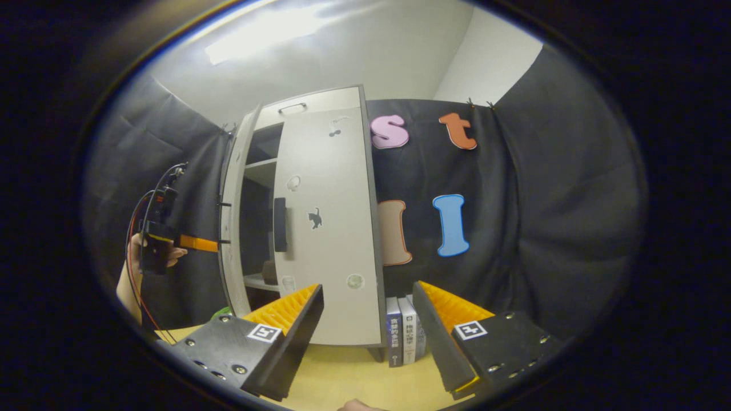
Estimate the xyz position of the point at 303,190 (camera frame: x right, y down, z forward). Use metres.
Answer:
(-0.173, -0.059, 0.480)

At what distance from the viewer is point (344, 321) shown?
0.40 m

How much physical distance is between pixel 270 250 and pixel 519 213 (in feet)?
4.29

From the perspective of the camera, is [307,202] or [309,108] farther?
[309,108]

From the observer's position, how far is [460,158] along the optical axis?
832mm

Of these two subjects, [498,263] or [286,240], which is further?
[498,263]

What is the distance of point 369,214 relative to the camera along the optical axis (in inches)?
17.96

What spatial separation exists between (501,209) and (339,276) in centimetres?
85.9

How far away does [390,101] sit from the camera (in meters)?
0.92

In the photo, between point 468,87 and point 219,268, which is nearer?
point 219,268

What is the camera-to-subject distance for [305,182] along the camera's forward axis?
0.48m

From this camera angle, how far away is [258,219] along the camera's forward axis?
2.363ft

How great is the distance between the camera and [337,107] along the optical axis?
1.816ft

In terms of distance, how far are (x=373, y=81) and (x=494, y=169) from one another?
72.00 inches

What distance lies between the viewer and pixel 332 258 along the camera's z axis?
43.9 centimetres

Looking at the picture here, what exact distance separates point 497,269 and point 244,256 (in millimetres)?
1184

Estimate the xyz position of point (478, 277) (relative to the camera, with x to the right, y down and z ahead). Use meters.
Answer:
(0.566, 0.388, 0.743)

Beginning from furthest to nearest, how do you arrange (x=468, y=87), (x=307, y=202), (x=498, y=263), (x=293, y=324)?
(x=468, y=87)
(x=498, y=263)
(x=307, y=202)
(x=293, y=324)

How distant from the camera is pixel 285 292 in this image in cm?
42.3

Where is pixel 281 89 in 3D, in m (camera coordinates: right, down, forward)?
(-0.988, -1.588, 1.527)

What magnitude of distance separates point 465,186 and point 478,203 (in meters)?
0.11

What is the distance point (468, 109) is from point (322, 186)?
1.10 metres

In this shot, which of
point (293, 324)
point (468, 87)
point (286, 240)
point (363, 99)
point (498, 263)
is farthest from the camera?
point (468, 87)
